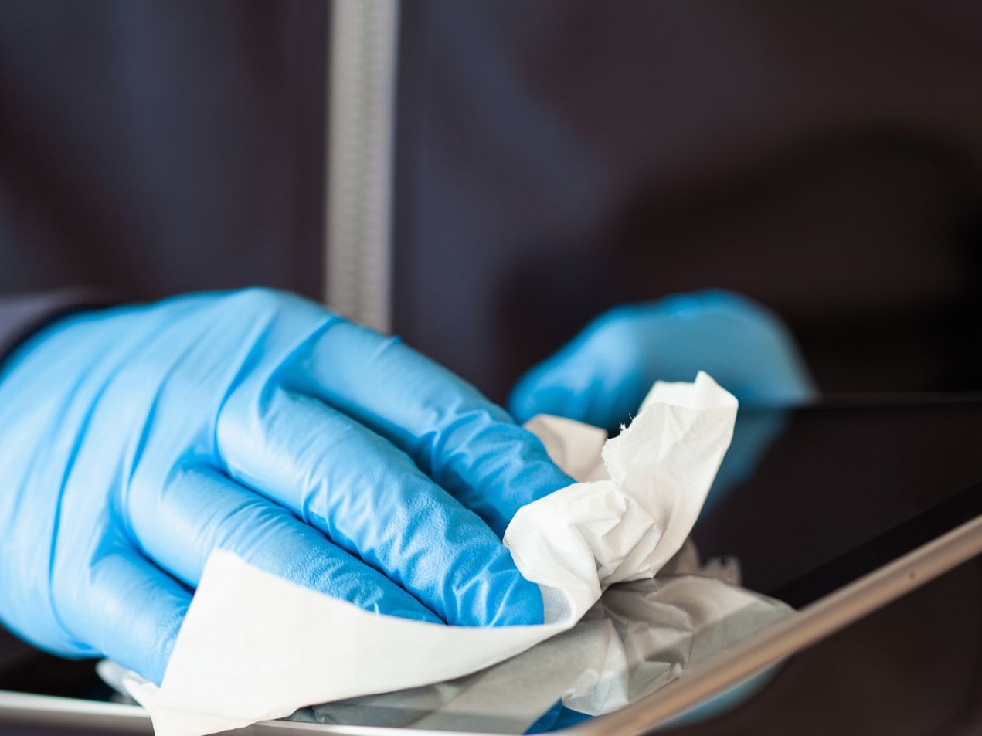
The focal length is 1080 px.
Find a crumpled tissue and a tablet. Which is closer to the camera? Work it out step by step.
Crumpled tissue: pixel (385, 652), depth ≈ 19.4 cm
Tablet: pixel (732, 586), depth ≈ 22.1 cm
Depths: 19.4 < 22.1
Closer to the camera: crumpled tissue
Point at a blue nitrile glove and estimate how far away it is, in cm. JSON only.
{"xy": [233, 472], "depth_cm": 26.6}
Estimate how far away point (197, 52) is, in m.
0.379
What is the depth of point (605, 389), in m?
0.332
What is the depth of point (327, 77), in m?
0.380
